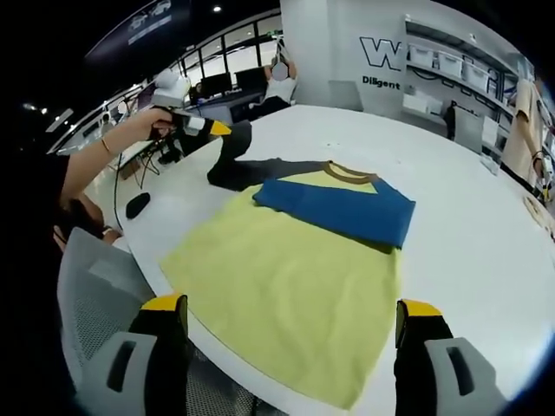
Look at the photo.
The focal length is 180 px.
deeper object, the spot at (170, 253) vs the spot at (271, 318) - The spot at (170, 253)
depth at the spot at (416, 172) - 0.410 metres
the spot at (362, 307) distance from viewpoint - 0.200 metres
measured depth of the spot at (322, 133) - 0.621 metres
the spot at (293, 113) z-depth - 0.877 metres
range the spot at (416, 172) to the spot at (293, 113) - 0.716 metres
